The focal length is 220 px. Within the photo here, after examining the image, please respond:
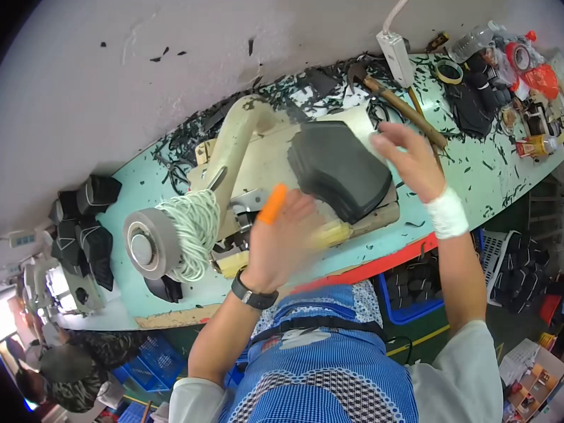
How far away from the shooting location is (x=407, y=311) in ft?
3.141

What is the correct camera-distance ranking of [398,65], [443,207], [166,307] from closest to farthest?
[443,207]
[398,65]
[166,307]

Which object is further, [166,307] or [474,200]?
[166,307]

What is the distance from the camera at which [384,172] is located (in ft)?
0.908

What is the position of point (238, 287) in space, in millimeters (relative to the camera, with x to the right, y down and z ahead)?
(-55, 95, 257)

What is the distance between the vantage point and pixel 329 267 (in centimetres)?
49.5

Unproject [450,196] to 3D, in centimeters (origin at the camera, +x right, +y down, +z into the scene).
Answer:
(20.4, -1.8, 20.5)

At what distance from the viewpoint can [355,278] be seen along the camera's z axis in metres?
0.490

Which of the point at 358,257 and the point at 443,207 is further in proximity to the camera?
the point at 358,257

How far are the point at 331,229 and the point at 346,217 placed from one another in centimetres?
3.9

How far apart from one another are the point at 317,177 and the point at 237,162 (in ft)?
0.376

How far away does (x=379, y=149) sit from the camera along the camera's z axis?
0.246 meters

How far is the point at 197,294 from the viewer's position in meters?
0.558

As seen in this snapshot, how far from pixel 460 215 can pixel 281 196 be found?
0.755ft

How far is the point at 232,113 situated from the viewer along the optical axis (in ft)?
0.809

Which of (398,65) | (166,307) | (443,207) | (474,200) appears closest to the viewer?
(443,207)

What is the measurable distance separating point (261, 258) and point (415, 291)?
110.2 cm

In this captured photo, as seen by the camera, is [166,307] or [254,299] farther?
[166,307]

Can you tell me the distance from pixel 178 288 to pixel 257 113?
0.510m

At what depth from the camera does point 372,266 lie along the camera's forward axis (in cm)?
48.8

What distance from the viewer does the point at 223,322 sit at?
10.36 inches

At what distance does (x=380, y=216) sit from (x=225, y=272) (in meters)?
0.293

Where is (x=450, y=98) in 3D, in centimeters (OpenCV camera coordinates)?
(46.0, -32.0, 40.2)
